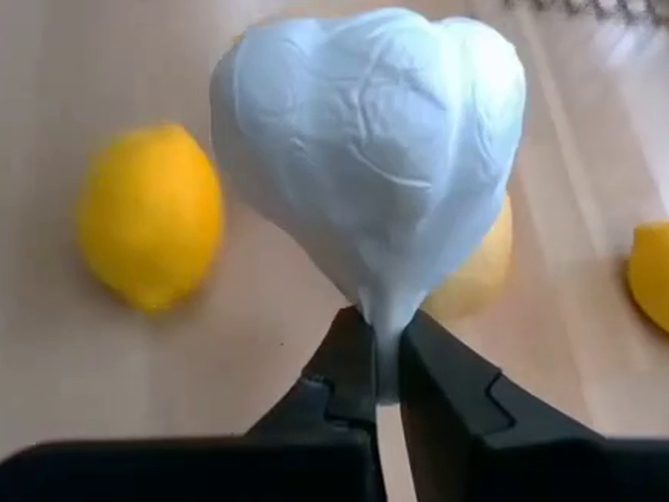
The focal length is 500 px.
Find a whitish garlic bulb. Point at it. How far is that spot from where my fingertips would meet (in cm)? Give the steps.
Where the fingertips would meet: pixel (380, 336), depth ≈ 10.9 cm
Whitish garlic bulb: pixel (372, 144), depth ≈ 8.1 cm
Ahead = object depth - fingertip depth = 8.1 - 10.9 = -2.8 cm
Right of the fingertips ≈ -0.4 cm
Down from the fingertips ≈ -3.6 cm
Total distance = sqrt(ahead^2 + right^2 + down^2) = sqrt((-2.8)^2 + (-0.4)^2 + (-3.6)^2) = 4.6 cm
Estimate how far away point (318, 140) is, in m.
0.082
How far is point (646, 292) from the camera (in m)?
0.245
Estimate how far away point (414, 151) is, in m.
0.081
